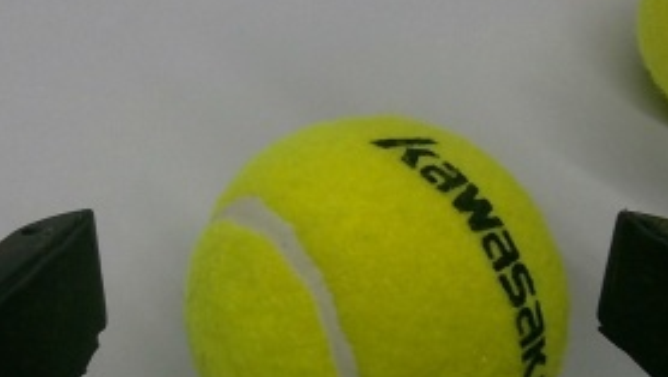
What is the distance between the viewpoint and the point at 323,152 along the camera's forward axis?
0.079 m

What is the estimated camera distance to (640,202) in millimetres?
139

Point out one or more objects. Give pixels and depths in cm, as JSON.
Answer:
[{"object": "ball", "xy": [376, 298], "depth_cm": 6.6}]

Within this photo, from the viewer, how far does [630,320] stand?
8.8 cm

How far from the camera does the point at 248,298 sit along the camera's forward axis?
0.071 m

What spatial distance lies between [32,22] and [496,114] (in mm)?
152

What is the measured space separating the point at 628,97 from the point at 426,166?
10.7 centimetres

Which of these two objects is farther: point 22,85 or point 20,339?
point 22,85

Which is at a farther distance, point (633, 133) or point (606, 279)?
point (633, 133)

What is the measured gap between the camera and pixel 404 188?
7.3 cm

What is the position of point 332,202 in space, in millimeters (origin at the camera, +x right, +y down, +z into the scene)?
(0, 2, 72)

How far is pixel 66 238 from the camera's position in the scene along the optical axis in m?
0.076

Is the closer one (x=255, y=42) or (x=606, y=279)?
(x=606, y=279)

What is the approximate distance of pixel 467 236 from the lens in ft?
0.232

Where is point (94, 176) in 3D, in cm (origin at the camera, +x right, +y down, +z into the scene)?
(-6.8, -0.3, 14.5)

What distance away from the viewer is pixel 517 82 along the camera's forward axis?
15.6 cm

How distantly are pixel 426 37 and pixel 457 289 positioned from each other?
114 mm

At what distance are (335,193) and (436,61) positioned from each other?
10.1 cm
